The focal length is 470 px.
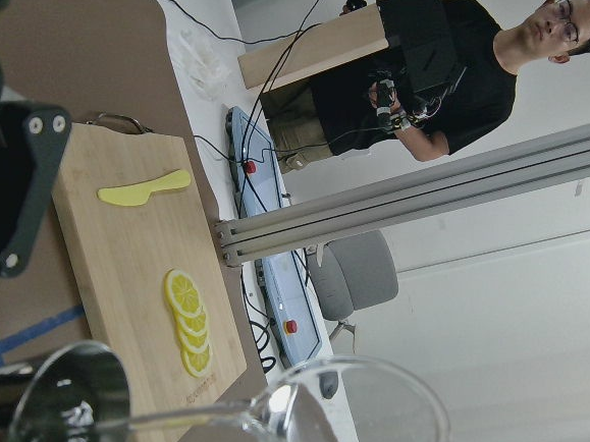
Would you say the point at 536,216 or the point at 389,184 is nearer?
the point at 389,184

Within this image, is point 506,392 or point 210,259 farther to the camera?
point 506,392

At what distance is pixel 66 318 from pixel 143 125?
10.21 inches

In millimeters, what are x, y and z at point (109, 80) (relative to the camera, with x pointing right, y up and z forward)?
(-215, 162, 550)

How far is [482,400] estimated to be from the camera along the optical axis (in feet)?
8.327

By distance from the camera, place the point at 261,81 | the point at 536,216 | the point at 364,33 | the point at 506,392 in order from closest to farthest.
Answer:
the point at 364,33, the point at 261,81, the point at 536,216, the point at 506,392

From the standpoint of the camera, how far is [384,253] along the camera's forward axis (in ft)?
7.182

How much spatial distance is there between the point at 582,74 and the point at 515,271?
3.267 feet

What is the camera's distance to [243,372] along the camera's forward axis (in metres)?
0.632

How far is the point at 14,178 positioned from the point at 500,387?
279.4 centimetres

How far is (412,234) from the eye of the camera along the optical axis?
8.276 ft

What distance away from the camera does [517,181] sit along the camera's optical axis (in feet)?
1.883

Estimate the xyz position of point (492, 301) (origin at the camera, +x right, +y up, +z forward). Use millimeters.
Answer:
(1041, -427, 2461)

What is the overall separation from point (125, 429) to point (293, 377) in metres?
0.063

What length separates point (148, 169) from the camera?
0.545m

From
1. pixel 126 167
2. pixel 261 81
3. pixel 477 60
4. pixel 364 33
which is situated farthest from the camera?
pixel 477 60

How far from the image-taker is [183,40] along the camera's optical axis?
3.157 ft

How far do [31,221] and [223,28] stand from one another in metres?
1.215

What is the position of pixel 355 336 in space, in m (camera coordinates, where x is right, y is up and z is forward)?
(0.291, -0.561, 2.276)

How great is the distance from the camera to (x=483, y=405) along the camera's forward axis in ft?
8.324

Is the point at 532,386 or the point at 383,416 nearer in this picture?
the point at 383,416

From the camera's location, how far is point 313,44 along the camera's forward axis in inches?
48.91

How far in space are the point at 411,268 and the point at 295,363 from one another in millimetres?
1634
